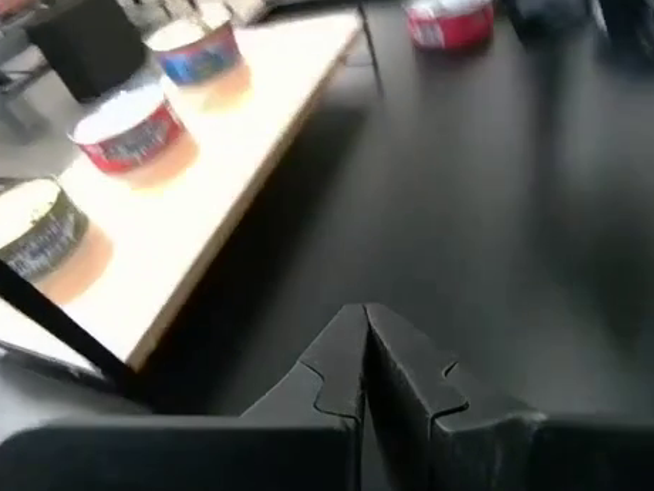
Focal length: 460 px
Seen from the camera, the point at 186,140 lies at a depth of 38.8cm.
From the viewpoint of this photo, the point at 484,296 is 24.9cm away.
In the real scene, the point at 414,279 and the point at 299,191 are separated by 13.4cm, point to point.
